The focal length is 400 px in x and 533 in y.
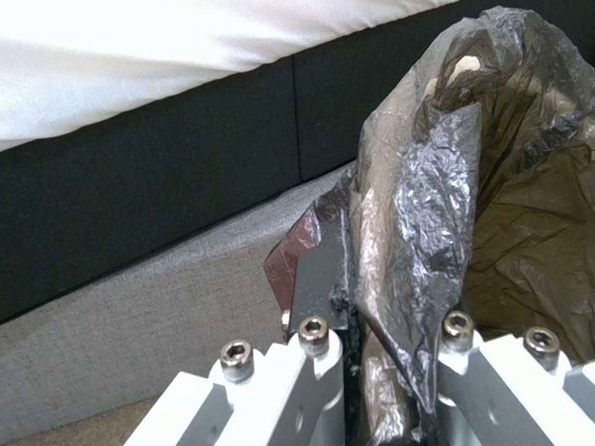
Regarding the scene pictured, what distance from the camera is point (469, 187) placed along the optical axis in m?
0.118

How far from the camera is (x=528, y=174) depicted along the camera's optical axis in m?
0.176

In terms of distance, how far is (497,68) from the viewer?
0.452 feet

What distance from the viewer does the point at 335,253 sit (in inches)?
5.03

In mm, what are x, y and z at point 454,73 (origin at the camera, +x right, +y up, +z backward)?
(55, 39, -136)

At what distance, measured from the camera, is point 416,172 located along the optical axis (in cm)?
12.3

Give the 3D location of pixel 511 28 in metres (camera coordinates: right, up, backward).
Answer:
(0.078, 0.053, -0.138)

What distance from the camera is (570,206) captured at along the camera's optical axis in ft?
0.581

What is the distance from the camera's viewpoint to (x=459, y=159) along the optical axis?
4.83 inches

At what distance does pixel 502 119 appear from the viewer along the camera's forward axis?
15.5 cm

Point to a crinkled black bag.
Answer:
(533, 220)
